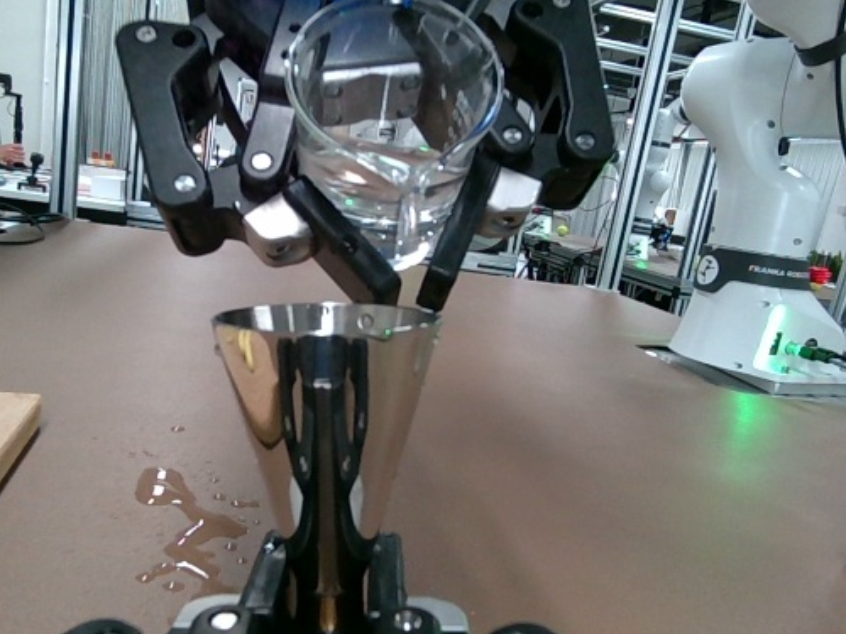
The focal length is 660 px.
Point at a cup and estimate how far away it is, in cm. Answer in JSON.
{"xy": [391, 78], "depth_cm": 19.6}
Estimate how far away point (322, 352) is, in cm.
11.1
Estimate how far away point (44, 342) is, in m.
0.53
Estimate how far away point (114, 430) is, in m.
0.39
